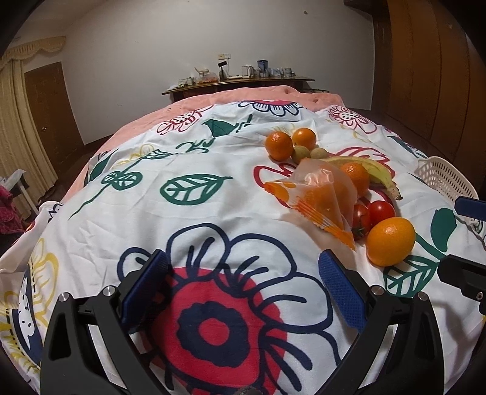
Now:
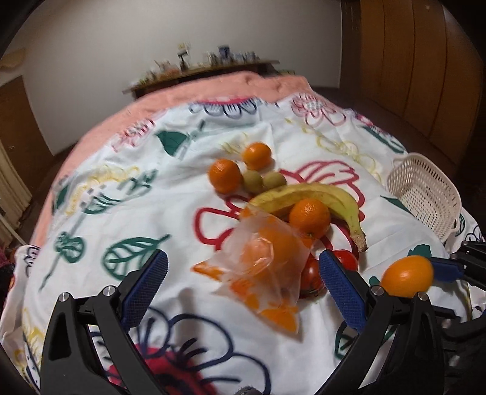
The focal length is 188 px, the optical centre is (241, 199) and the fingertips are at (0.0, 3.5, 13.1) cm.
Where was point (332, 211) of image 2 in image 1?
[370, 175]
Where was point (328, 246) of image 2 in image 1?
[368, 203]
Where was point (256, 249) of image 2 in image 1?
[319, 176]
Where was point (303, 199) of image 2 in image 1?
[347, 162]
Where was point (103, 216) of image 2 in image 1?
[162, 160]
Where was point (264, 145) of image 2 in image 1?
[310, 130]
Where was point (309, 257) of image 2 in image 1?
[356, 203]
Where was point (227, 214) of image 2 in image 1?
[282, 173]
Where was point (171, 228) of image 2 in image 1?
[232, 173]
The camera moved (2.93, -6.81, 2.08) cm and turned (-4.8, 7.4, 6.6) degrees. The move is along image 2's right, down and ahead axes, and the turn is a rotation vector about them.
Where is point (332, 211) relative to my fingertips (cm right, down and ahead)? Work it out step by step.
Match in image 1: (370, 175)
Lens distortion: too large to triangulate
Depth by eye ≈ 16.6 cm
Right of the camera ≈ 8.8 cm
Down from the camera ≈ 1.1 cm
From the fingertips = (right, down, depth) - fingertips = (8.8, 1.1, 16.6) - (0.0, 3.5, 13.1) = (8.8, -2.4, 3.5) cm
Would the fingertips close on that exact spot? no
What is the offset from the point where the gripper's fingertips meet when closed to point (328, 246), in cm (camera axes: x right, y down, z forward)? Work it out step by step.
Match in image 1: (368, 203)
Lens distortion: too large to triangulate
Depth by eye ≈ 15.7 cm
Right of the camera ≈ 8.1 cm
Down from the camera ≈ 4.4 cm
From the fingertips = (right, down, depth) - fingertips = (8.1, 4.4, 15.7) - (0.0, 3.5, 13.1) = (8.1, 0.9, 2.6) cm
Would the fingertips close on that exact spot? no
